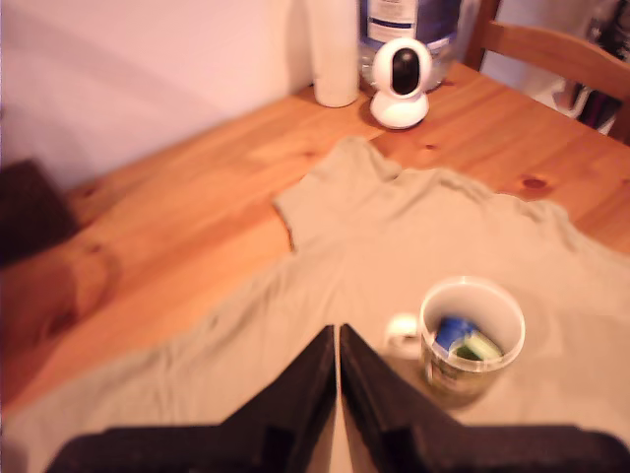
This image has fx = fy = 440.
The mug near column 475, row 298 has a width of 4.0 inches.
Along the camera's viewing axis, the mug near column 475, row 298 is 15.4 inches out.
